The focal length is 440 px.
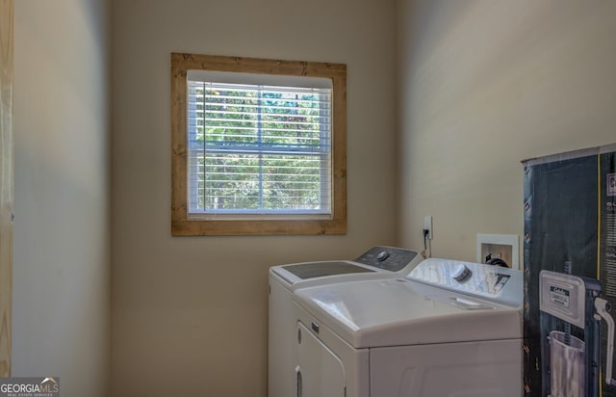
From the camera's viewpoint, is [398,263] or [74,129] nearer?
[74,129]

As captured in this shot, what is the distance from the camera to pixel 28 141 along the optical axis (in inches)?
51.4

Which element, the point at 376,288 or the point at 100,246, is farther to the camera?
the point at 100,246

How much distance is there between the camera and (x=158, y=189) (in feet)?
8.07

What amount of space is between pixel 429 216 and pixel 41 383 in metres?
1.79

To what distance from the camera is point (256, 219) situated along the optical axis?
259 cm

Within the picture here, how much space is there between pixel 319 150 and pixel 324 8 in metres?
0.87

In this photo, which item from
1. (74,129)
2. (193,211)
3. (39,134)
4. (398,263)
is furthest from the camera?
(193,211)

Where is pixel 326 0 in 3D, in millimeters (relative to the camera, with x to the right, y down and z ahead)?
(115, -1207, 2691)

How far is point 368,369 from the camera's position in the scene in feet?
3.68

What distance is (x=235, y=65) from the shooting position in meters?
2.55

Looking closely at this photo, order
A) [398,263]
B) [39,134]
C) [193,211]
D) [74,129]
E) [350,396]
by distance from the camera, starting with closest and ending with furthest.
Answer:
1. [350,396]
2. [39,134]
3. [74,129]
4. [398,263]
5. [193,211]

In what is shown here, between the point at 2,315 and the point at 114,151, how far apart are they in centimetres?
161

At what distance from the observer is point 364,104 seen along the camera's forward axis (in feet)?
8.94

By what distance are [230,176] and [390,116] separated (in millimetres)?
1058

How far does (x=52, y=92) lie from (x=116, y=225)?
104 cm

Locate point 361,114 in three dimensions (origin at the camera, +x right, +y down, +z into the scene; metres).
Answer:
(0.33, -0.52, 2.72)

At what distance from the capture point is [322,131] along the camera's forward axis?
2.71m

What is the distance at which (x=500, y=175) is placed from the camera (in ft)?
5.60

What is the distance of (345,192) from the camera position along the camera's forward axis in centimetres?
267

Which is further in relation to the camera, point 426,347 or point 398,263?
point 398,263

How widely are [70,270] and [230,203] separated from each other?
101 centimetres

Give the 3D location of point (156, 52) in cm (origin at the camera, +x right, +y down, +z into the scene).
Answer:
(-85, -82, 248)
